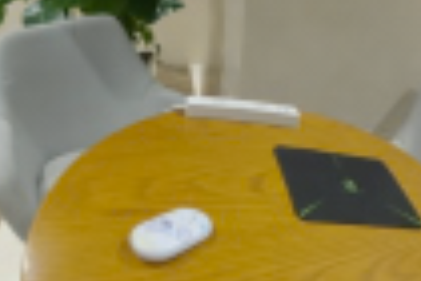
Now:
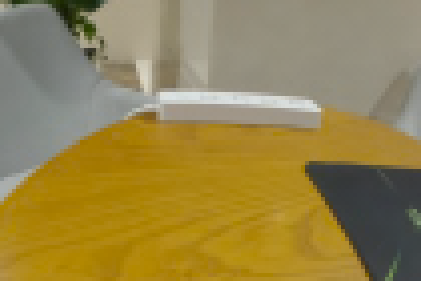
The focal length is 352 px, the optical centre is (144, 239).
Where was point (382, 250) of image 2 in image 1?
[310, 197]
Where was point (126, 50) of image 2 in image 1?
[181, 54]
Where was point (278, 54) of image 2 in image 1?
[296, 70]
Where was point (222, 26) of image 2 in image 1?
[250, 46]
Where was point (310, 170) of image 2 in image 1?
[277, 152]
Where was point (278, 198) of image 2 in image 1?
[248, 164]
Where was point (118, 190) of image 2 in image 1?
[154, 152]
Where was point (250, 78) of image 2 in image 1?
[272, 89]
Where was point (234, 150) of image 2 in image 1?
[230, 136]
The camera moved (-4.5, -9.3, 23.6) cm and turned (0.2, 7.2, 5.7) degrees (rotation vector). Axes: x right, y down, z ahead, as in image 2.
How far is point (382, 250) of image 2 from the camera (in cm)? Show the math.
Match in image 1: (310, 197)
Lens distortion: too large to triangulate
Estimated depth ≈ 27.4 cm
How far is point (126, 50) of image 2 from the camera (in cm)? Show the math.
Match in image 1: (181, 54)
Lens distortion: too large to triangulate
Estimated depth ≈ 309.1 cm
